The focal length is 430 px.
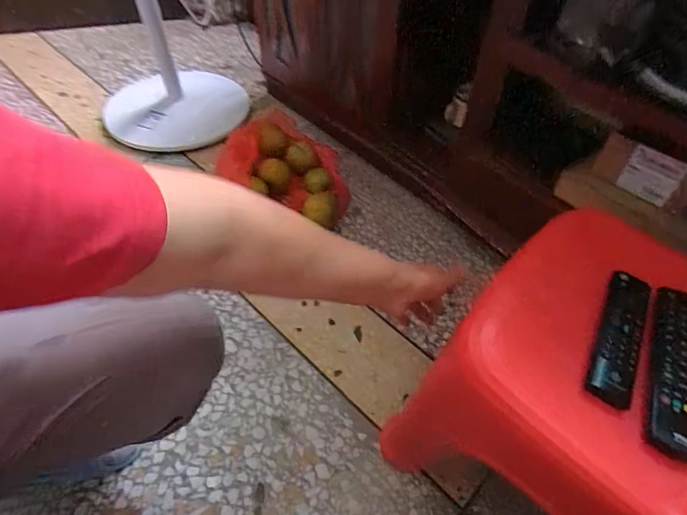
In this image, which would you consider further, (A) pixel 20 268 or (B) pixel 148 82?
(B) pixel 148 82

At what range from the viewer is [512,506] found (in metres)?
0.591

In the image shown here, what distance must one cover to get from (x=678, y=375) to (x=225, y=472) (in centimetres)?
58.4

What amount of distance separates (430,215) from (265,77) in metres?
0.683

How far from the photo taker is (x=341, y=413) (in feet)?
2.275

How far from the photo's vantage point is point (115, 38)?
4.315 feet

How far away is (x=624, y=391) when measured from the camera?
0.403 meters

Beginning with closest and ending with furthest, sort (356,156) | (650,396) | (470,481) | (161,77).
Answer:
(650,396), (470,481), (356,156), (161,77)

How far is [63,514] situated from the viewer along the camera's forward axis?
0.600 meters

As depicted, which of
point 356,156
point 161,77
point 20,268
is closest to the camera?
point 20,268

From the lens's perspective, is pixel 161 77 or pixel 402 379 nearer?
pixel 402 379

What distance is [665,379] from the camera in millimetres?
406

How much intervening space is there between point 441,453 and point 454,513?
0.079 metres

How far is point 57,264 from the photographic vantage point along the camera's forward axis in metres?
0.211

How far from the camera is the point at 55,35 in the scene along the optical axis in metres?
1.316

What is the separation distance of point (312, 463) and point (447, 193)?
22.58 inches

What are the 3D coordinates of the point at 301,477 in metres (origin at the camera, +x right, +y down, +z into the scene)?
(-0.061, 0.320, 0.633)

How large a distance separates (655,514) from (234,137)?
1.010m

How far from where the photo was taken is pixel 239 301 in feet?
2.670

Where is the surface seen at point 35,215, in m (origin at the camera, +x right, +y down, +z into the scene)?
(-0.135, -0.019, 0.196)

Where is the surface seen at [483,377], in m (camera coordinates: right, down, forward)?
(0.139, 0.119, 0.422)

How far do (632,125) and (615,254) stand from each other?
0.246 metres
